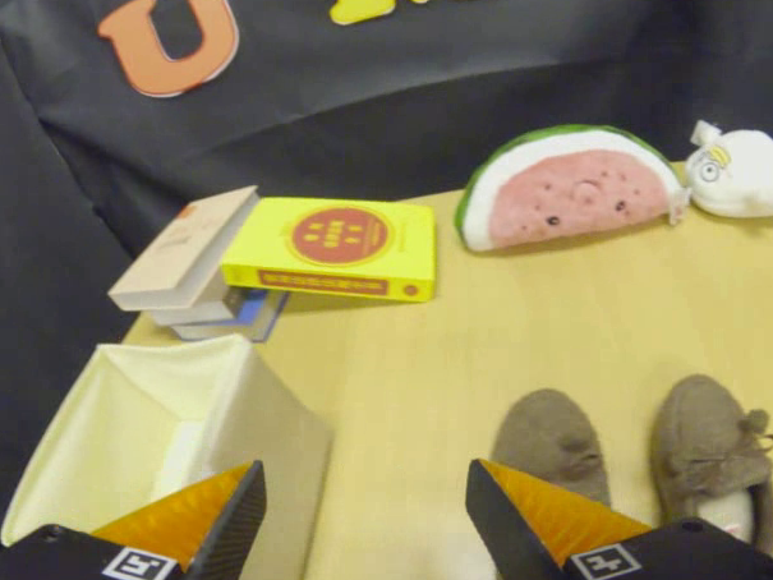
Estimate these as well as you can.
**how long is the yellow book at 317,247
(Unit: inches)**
Around 10.5 inches long.

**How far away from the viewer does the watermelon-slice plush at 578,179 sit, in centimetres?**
It's about 44.0 centimetres away.

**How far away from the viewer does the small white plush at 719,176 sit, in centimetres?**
Roughly 38.7 centimetres.

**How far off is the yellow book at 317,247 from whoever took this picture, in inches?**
Close to 20.4 inches.

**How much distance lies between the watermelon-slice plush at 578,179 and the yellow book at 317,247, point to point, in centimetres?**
33.9 centimetres or so.

